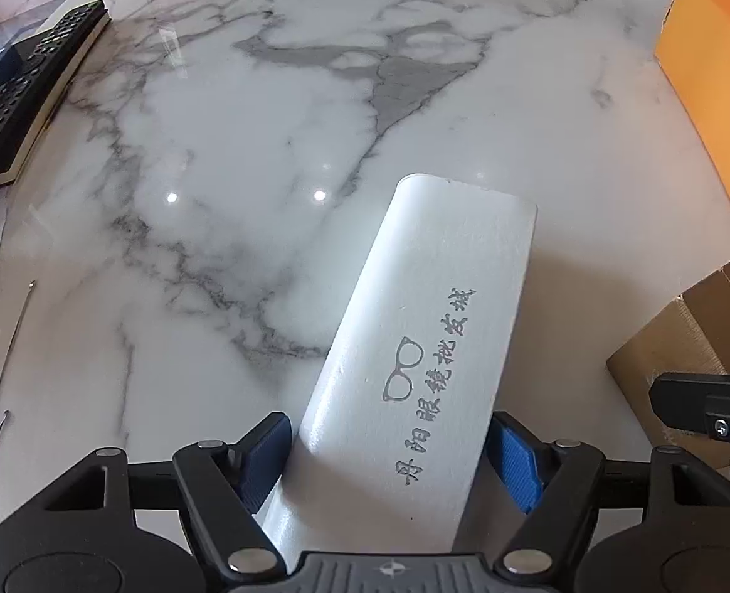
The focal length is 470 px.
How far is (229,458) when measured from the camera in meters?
0.10

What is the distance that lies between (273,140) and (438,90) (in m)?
0.10

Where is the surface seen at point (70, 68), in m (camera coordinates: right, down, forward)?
(-0.234, -0.179, 0.281)

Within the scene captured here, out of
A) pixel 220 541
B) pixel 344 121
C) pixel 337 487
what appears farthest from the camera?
pixel 344 121

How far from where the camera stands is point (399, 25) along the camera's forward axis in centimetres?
28.0

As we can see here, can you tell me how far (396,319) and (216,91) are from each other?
201 millimetres

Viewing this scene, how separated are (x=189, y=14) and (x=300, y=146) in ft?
0.69

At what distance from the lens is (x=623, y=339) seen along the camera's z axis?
172 millimetres

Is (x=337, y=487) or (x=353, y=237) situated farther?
(x=353, y=237)

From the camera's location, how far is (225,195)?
214mm

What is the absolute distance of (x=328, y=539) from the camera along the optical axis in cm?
11.4

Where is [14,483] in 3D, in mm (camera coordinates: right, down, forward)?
(-159, 81, 152)

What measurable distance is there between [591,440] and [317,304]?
12.0 cm

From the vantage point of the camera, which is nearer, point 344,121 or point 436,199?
point 436,199

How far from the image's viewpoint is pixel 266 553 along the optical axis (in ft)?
0.20

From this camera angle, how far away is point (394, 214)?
0.16 metres

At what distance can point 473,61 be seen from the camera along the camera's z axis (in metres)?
0.26

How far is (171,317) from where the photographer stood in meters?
0.19

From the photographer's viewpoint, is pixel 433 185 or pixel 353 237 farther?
pixel 353 237

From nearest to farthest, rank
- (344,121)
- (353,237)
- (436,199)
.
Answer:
(436,199) < (353,237) < (344,121)

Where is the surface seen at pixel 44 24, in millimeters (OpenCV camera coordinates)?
(-368, -308, 366)

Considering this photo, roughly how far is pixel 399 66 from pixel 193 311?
18.5cm

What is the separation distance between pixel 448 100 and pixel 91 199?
0.20m
